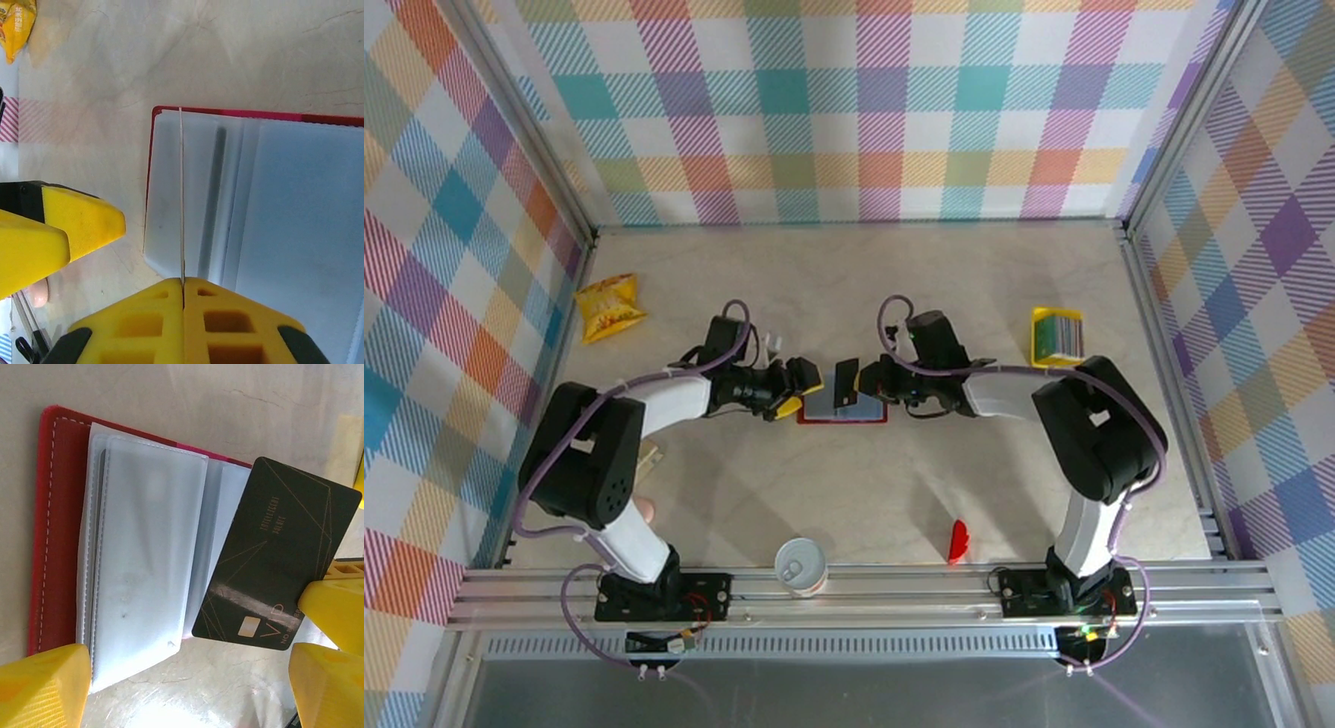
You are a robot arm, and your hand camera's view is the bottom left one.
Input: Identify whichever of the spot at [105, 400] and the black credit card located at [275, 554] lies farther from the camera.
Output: black credit card located at [275, 554]
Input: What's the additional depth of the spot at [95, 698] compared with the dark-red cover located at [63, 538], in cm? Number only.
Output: 4
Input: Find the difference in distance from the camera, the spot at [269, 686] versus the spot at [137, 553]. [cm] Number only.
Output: 21
